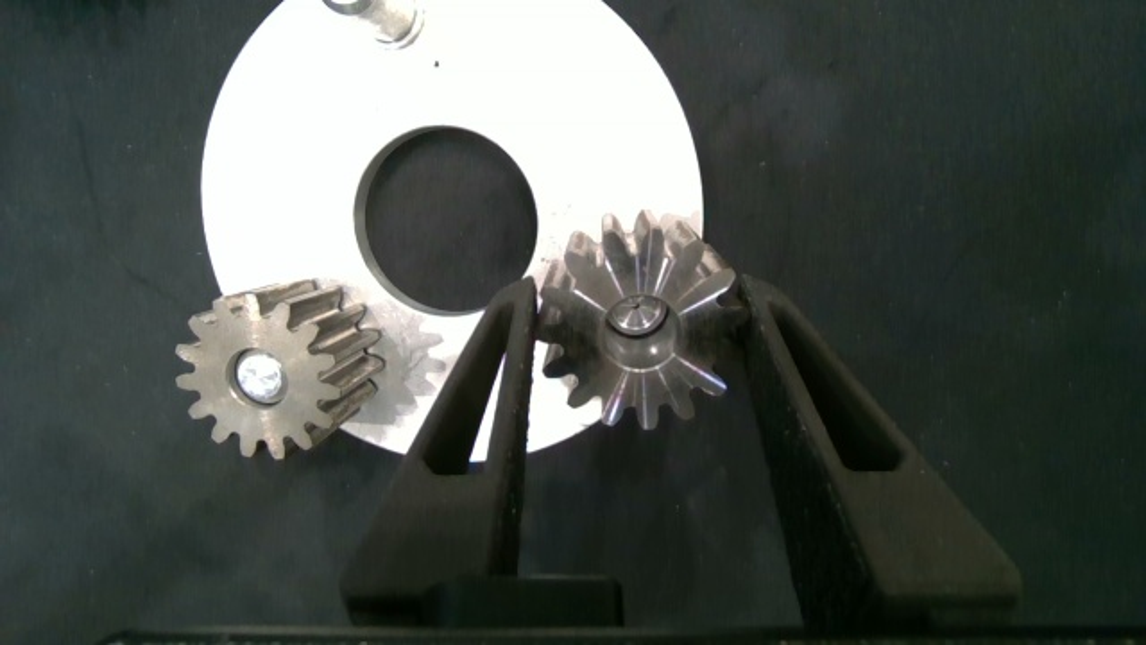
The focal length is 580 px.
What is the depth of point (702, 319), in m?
0.11
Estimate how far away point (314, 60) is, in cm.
14.7
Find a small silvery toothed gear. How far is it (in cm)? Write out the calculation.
Position in the image: (280, 359)
Edge pixels: (263, 289), (297, 447)
Apparent span = √((297 − 263)² + (447 − 289)²) = 162 px
Real span ≈ 3.9 cm
Distance = focal length × real span / apparent span = 580 × 3.9 / 162 = 14.0 cm
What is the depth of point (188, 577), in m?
0.20
